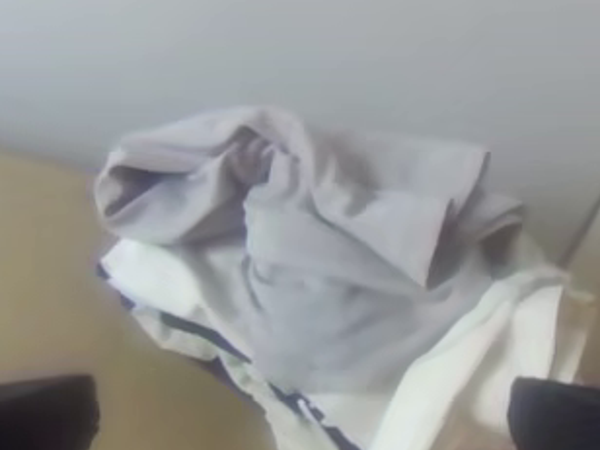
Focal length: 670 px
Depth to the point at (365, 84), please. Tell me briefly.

The range from the camera to the point at (365, 84) is 71.2 cm.

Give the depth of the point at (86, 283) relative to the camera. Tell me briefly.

The point at (86, 283) appears at a camera distance of 49.6 cm.

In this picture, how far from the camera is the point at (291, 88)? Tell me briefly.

The depth of the point at (291, 88) is 70.6 cm.

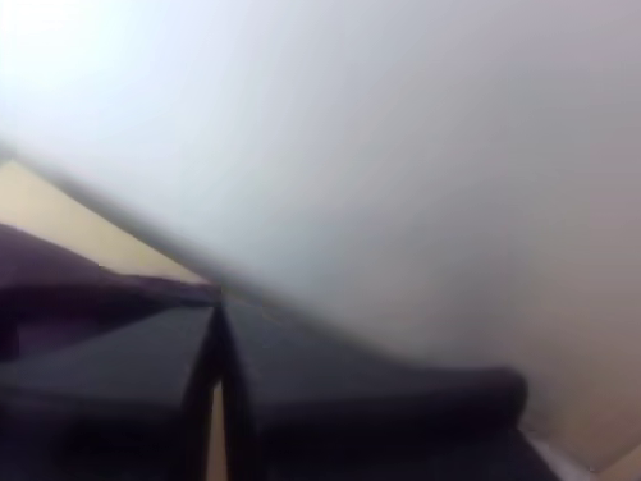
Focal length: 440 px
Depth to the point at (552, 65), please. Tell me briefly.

The range from the camera to the point at (552, 65) is 45.3 cm.

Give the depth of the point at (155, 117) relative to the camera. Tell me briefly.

The point at (155, 117) appears at a camera distance of 73.5 cm.

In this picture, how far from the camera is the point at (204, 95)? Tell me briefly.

The depth of the point at (204, 95) is 67.2 cm.

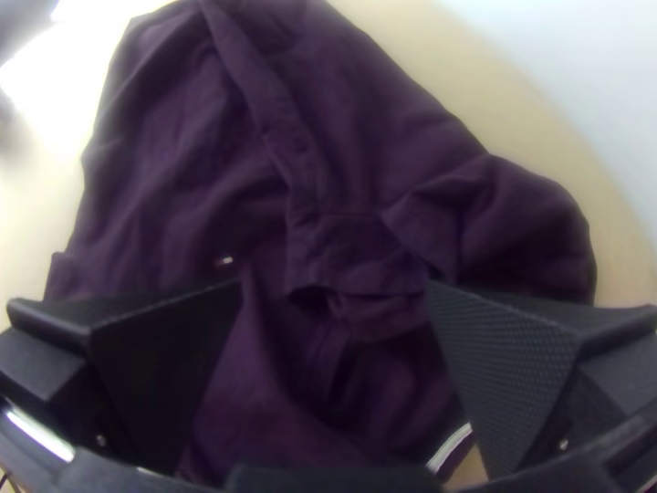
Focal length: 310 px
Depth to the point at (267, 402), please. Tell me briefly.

The range from the camera to the point at (267, 402) is 16.7 cm.

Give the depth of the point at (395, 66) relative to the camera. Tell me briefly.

The point at (395, 66) appears at a camera distance of 28.1 cm.

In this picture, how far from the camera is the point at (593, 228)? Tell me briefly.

The depth of the point at (593, 228) is 24.2 cm.

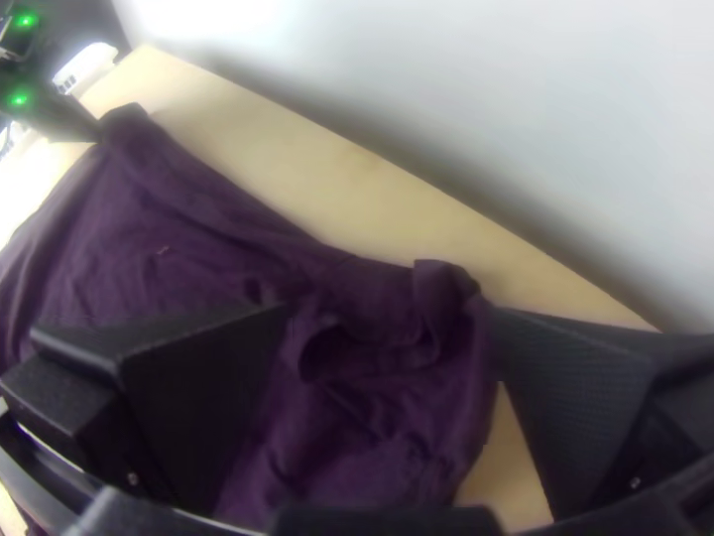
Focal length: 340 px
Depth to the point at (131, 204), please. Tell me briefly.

The range from the camera to the point at (131, 204) is 29.7 cm.

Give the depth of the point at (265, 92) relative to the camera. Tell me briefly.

The point at (265, 92) appears at a camera distance of 55.9 cm.

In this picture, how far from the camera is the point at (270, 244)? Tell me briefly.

The depth of the point at (270, 244) is 26.7 cm.

